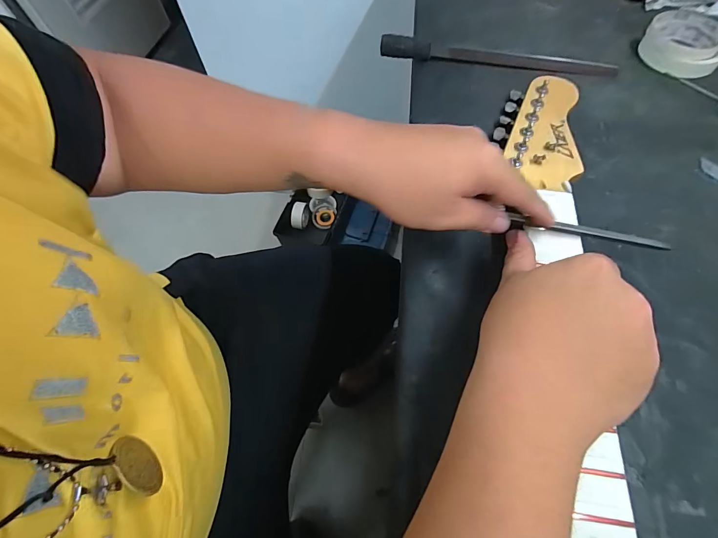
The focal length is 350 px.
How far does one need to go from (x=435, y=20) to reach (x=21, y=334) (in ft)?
1.821

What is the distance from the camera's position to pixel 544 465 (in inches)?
6.84

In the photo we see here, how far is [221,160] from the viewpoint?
0.281 meters

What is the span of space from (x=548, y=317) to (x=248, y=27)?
166.4cm

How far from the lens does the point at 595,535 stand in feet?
0.659

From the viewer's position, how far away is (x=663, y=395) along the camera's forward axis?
0.866 ft

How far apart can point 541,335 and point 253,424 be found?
1.492ft

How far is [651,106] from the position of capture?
0.420m

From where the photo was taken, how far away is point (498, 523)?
0.163m

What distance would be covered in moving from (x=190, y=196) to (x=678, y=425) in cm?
129.8

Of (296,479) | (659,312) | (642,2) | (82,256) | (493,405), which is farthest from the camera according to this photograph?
(296,479)

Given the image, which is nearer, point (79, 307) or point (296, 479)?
point (79, 307)

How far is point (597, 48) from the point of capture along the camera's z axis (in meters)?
0.470

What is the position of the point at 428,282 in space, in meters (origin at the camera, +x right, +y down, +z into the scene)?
(0.063, 0.013, 0.320)

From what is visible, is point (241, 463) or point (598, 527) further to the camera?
point (241, 463)

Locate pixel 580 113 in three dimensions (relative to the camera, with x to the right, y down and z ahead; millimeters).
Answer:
(255, -180, 405)

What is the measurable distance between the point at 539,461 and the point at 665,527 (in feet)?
0.463

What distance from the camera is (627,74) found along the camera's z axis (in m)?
0.446

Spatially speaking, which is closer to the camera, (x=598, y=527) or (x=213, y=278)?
(x=598, y=527)

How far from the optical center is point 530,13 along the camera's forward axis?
49.1 centimetres

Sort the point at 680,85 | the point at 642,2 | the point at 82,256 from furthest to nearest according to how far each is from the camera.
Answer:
the point at 642,2, the point at 680,85, the point at 82,256

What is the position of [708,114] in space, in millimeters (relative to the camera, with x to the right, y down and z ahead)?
(406, -180, 408)

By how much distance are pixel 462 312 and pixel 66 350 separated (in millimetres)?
270
